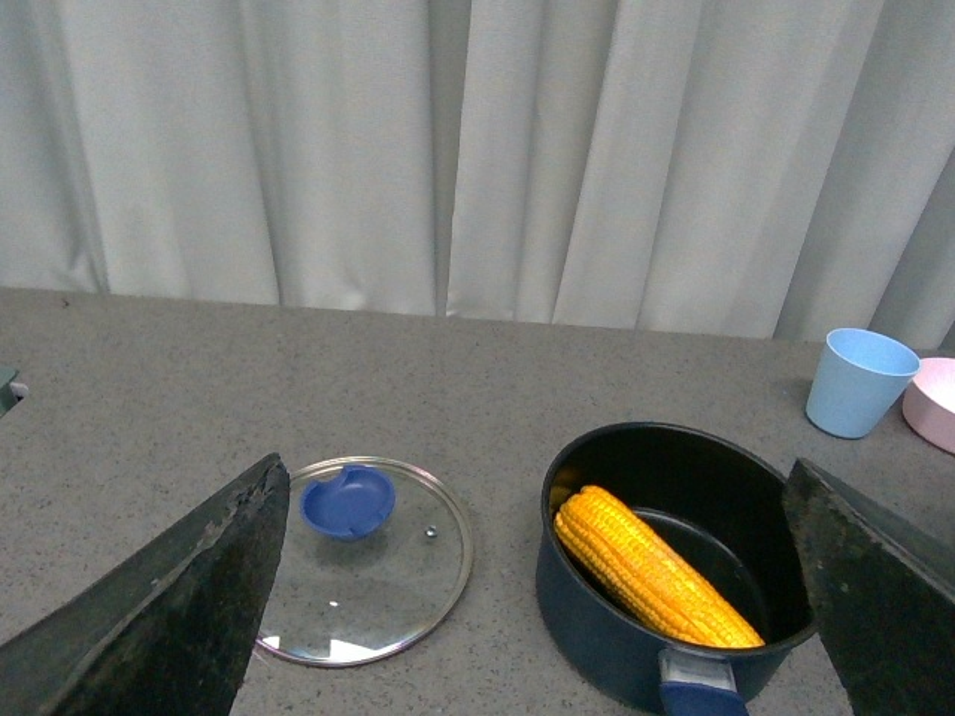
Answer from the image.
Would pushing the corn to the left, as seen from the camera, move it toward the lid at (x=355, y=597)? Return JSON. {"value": "yes"}
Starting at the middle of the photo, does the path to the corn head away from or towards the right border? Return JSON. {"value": "towards"}
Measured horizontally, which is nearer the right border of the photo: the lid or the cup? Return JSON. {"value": "the cup"}
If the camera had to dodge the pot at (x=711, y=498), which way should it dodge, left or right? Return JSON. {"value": "left"}
